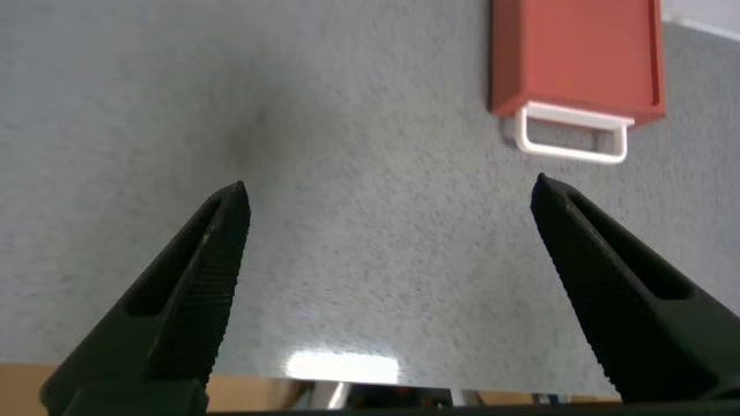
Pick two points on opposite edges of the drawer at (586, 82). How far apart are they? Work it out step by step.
True size ≈ 20.8 cm
Opposite edges: (489, 82), (664, 82)
Size in the image = 664 - 489 = 175 px
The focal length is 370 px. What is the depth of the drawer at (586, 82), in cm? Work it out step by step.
Distance = focal length × true size / size in the image = 370 × 20.8 / 175 = 44.0 cm
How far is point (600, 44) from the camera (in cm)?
45.4
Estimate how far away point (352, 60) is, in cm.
46.6
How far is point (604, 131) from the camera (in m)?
0.523
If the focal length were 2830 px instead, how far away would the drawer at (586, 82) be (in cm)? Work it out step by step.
Distance = focal length × true size / size in the image = 2830 × 20.8 / 175 = 336.4 cm
